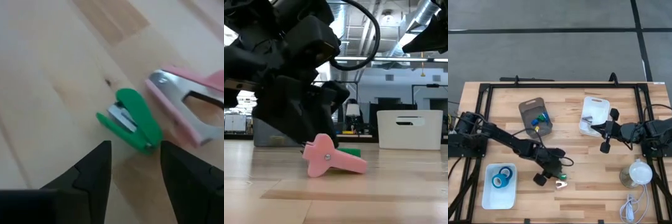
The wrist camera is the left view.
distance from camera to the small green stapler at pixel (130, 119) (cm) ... 11.7
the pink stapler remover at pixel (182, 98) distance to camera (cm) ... 11.7
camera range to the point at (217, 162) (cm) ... 11.8
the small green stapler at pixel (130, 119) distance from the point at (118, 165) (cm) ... 2.9
